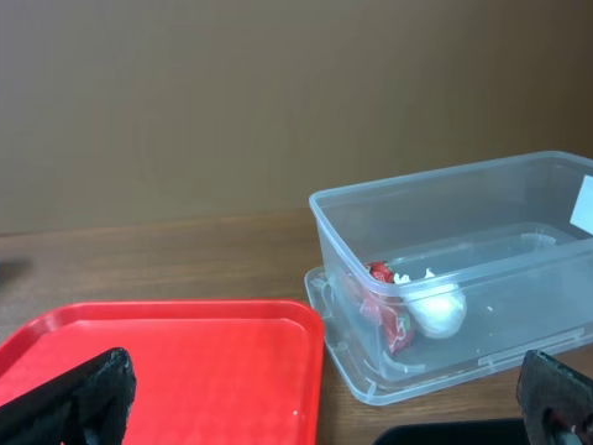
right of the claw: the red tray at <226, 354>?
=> No
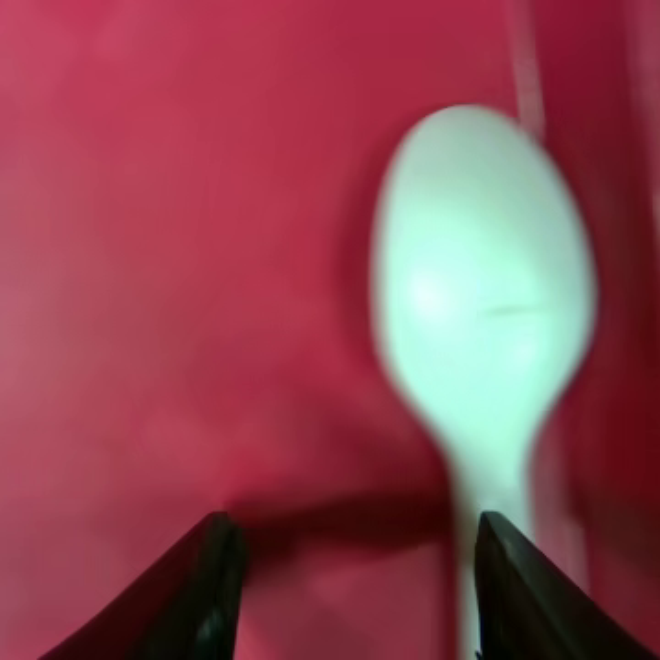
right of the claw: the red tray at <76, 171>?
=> No
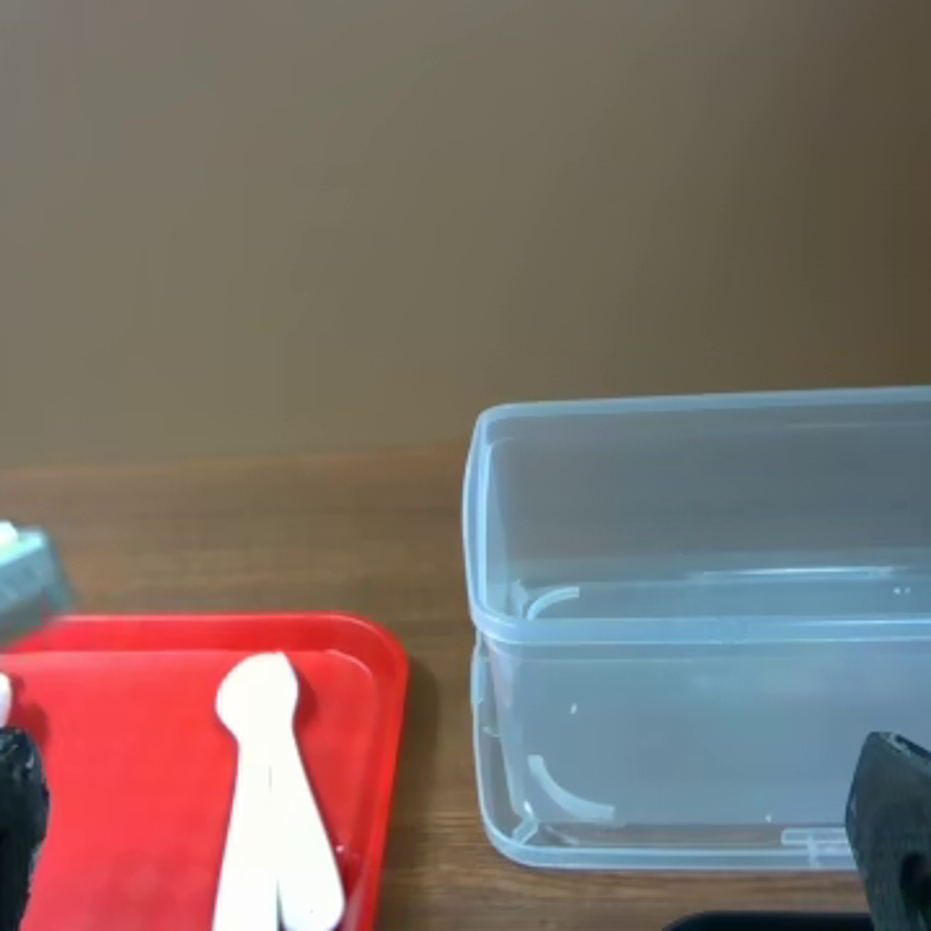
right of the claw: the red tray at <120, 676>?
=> No
